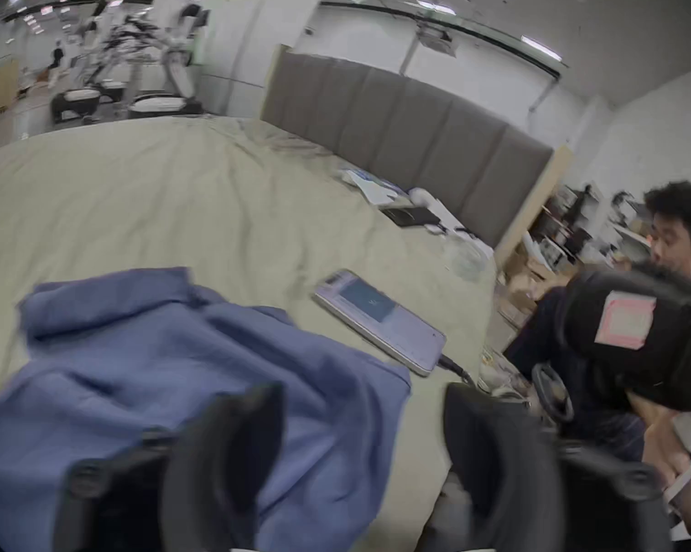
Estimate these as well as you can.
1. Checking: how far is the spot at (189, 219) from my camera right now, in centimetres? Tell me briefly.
Looks like 29.9 centimeters.
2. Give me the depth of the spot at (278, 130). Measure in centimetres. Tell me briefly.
That's 92.5 centimeters.
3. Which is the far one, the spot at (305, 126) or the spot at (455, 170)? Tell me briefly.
That's the spot at (305, 126).
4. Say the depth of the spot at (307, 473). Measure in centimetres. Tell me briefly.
That's 13.0 centimeters.
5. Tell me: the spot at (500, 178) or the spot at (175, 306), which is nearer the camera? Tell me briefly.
the spot at (175, 306)
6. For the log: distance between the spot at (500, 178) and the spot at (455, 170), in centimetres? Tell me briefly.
Estimated: 13.4 centimeters.
